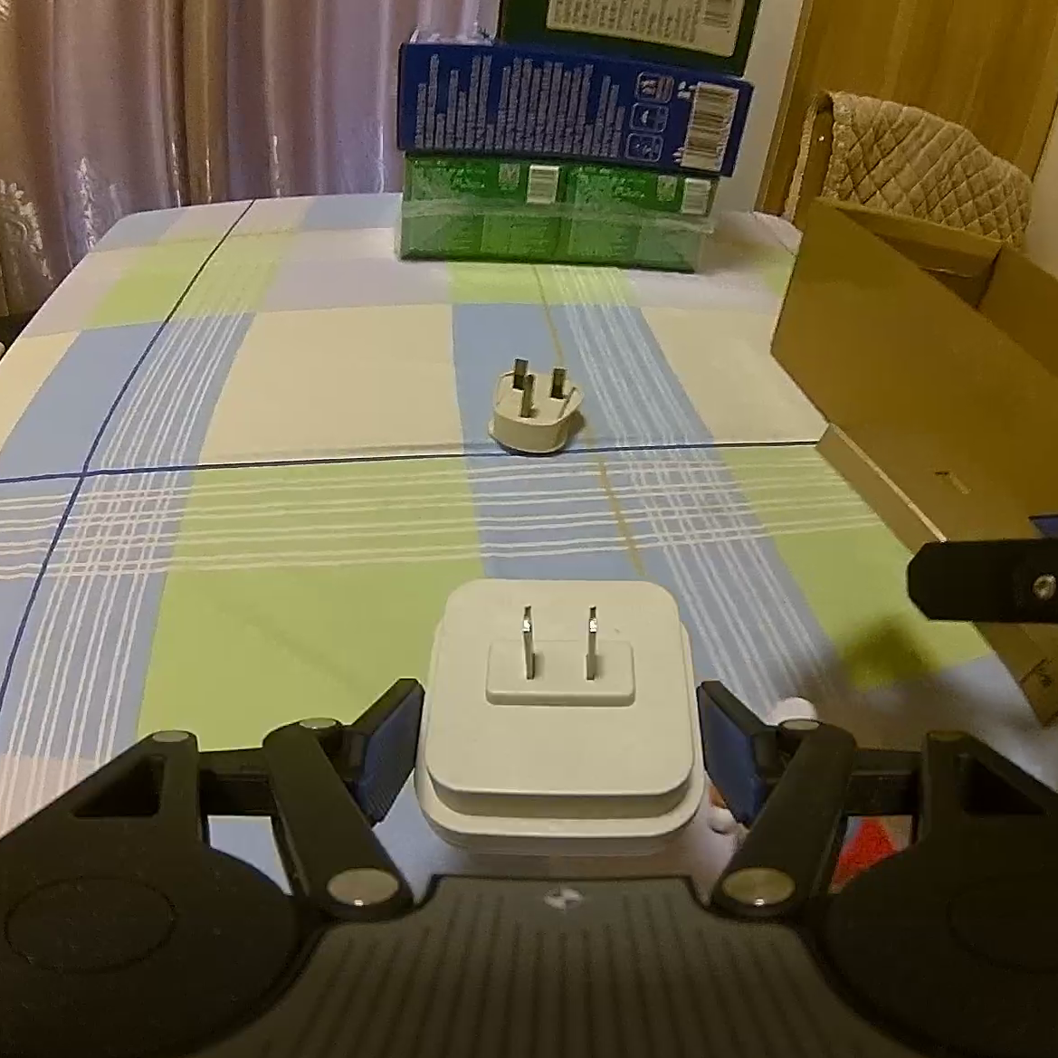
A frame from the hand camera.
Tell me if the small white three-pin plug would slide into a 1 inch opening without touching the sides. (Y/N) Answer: N
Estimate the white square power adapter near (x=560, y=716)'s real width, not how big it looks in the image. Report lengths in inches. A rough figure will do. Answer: 2 inches
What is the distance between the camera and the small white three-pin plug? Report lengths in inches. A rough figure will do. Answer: 14 inches
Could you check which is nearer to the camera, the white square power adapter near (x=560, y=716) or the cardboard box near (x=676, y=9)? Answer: The white square power adapter
